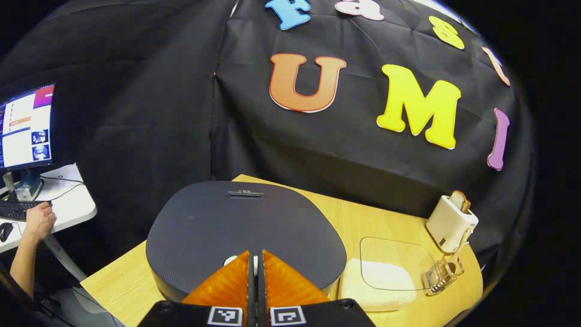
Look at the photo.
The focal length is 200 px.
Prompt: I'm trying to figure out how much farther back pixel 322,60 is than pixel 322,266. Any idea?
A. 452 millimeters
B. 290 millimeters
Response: A.

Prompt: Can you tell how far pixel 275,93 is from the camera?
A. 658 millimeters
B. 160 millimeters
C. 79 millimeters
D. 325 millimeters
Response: A.

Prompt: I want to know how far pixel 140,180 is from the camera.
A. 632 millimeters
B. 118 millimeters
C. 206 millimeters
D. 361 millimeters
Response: A.

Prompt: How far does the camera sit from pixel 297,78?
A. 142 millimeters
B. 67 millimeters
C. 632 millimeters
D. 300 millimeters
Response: C.

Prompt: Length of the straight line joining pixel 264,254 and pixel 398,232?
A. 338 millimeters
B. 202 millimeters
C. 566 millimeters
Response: C.

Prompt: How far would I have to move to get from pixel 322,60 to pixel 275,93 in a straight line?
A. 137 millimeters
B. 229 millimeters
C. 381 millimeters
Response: B.

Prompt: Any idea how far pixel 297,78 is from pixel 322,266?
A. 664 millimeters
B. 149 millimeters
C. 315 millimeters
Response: A.

